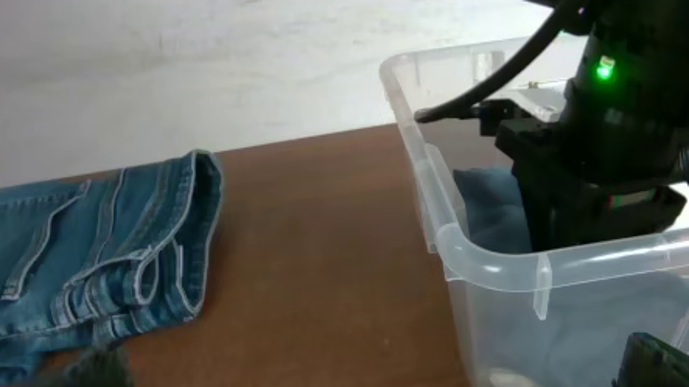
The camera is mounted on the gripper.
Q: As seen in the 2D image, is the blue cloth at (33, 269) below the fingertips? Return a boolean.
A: false
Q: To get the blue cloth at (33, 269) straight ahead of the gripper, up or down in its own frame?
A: down
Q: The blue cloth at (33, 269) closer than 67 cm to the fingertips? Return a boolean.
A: true
